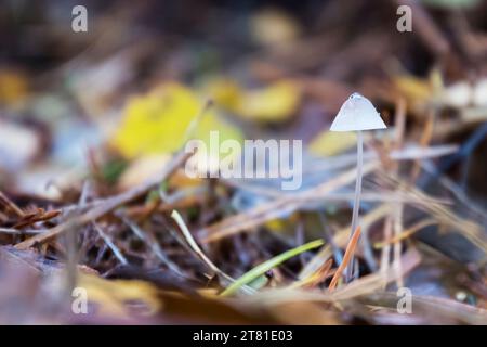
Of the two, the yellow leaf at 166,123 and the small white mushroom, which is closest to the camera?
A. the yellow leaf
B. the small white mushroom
B.
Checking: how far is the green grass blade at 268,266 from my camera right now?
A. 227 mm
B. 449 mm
A.
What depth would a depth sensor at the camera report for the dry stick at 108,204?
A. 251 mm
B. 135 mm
A.
